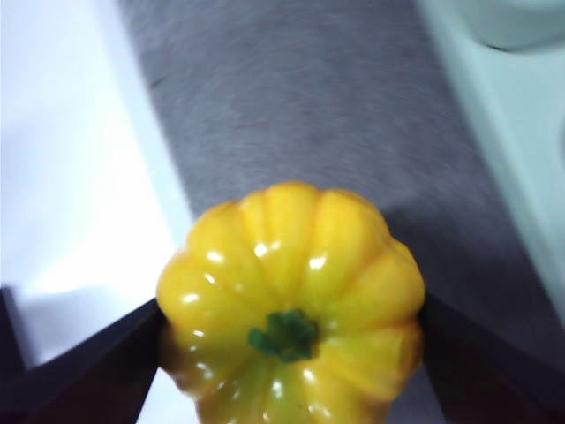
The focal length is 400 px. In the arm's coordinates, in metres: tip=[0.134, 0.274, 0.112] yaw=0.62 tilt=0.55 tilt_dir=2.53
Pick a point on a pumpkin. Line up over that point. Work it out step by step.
Pumpkin: pixel (290, 309)
Going straight down, the gripper lands at: (292, 306)
Error right in the image: about 0.003 m
Error up in the image: about 0.001 m
Image right, in the arm's axes = (cos(yaw), sin(yaw)) = (cos(0.62), sin(0.62)) = (0.814, 0.581)
Image up, in the arm's axes = (-sin(yaw), cos(yaw)) = (-0.581, 0.814)
Move = error right * image right + error up * image up = 0.003 * (0.814, 0.581) + 0.001 * (-0.581, 0.814) = (0.002, 0.003) m
Target = tip + move = (0.134, 0.274) + (0.002, 0.003) = (0.136, 0.277) m
Distance to move = sqrt(0.002^2 + 0.003^2) = 0.004 m
Lined up before the move (within 0.02 m)? 0.004 < 0.02, so yes
